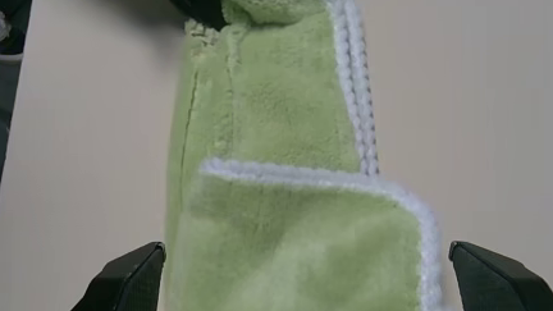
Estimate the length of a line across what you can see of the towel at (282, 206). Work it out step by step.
True size: about 13.5 cm
Edge pixels: (168, 208), (423, 204)
Apparent size = sqrt((423 - 168)^2 + (208 - 204)^2) = 255 px
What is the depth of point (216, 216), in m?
0.262
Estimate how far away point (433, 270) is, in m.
0.242
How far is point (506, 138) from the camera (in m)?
0.270
